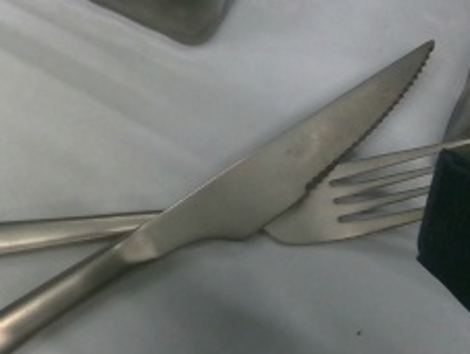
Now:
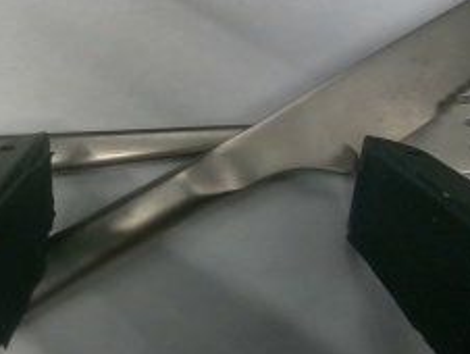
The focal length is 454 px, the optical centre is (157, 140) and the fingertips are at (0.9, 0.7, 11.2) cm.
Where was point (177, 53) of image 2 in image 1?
[118, 151]
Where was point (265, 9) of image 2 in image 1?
[184, 115]
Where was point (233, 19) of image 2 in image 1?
[161, 124]
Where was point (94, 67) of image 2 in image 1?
[54, 166]
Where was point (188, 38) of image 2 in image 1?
[126, 140]
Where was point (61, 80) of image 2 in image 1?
[28, 176]
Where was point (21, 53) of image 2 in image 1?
out of view
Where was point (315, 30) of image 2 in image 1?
[221, 129]
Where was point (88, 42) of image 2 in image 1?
[49, 146]
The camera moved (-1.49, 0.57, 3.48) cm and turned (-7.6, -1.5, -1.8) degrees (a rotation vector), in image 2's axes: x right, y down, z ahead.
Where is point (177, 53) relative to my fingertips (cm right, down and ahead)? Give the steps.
In image 1: (118, 151)
Lens distortion: small
Corrected for the turn = (118, 151) rotated by (7.6, 1.5, 1.8) degrees = (130, 90)
Parallax in x = 130 - 177 = -47 px
Pixels from centre = 130 - 157 = -27 px
Depth = (focal length * move right - pixels from centre * move ahead) / parallax = (454 * (-1.49) - (-27) * 3.48) / (-47) = (-676.46 - (-93.96)) / (-47) = -582.5 / (-47) = 12.4 cm
Right of the camera = (x - centre x) * depth / focal length = (177 - 157) * 12.4 / 454 = 0.5 cm
Down from the camera = (y - centre y) * depth / focal length = (53 - 140) * 12.4 / 454 = -2.4 cm
Offset = (right, down, depth) - fingertips = (0.5, -2.4, 12.4) - (0.9, 0.7, 11.2) = (-0.4, -3.1, 1.2) cm
Would closing now pinch that exact spot? no
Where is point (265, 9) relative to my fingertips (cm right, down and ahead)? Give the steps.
In image 1: (184, 115)
Lens distortion: small
Corrected for the turn = (184, 115) rotated by (7.6, 1.5, 1.8) degrees = (198, 55)
Parallax in x = 198 - 265 = -67 px
Pixels from centre = 198 - 157 = 41 px
Depth = (focal length * move right - pixels from centre * move ahead) / parallax = (454 * (-1.49) - 41 * 3.48) / (-67) = (-676.46 - 142.68) / (-67) = -819.14 / (-67) = 12.2 cm
Right of the camera = (x - centre x) * depth / focal length = (265 - 157) * 12.2 / 454 = 2.9 cm
Down from the camera = (y - centre y) * depth / focal length = (9 - 140) * 12.2 / 454 = -3.5 cm
Offset = (right, down, depth) - fingertips = (2.9, -3.5, 12.2) - (0.9, 0.7, 11.2) = (2.0, -4.2, 1.0) cm
Would closing now pinch that exact spot? no
